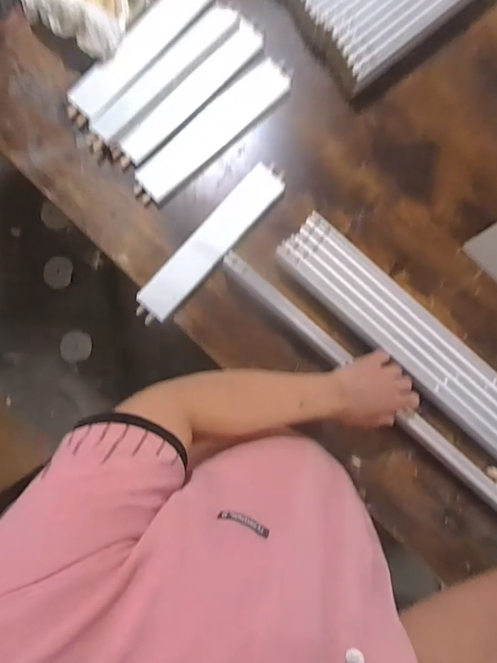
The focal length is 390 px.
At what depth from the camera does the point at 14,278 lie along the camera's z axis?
1.534 metres

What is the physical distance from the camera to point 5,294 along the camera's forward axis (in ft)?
5.083

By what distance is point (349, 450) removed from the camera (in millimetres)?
608

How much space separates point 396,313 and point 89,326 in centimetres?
126.2

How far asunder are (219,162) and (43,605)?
0.609m

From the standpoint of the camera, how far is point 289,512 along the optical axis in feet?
1.020

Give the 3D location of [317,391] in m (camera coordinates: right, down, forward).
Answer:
(0.085, 0.073, 0.478)

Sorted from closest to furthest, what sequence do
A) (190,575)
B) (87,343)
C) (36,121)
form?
(190,575) < (36,121) < (87,343)

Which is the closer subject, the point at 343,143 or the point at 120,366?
the point at 343,143

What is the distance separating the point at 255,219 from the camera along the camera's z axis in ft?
2.044

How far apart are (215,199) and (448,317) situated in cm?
42.8

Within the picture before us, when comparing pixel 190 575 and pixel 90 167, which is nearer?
pixel 190 575

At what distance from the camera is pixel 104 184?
62.9 centimetres

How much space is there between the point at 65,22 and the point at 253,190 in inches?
14.66

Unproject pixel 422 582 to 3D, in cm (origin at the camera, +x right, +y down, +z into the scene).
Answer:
(25.9, 37.3, 58.1)

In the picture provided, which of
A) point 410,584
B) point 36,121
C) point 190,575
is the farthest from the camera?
point 36,121

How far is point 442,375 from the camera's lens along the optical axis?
577 millimetres

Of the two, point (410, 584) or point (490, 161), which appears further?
point (490, 161)

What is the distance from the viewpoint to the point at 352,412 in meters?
0.510

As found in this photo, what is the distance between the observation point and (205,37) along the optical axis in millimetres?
624

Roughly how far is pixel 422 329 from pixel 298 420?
25.4 cm

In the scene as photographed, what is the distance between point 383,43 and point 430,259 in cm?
33.8

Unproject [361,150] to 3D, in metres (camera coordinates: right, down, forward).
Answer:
(0.183, -0.292, 0.628)
